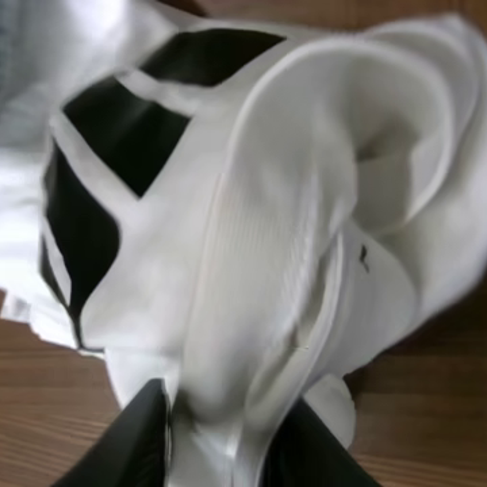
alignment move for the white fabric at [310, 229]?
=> 1.7 centimeters right, then 3.9 centimeters up
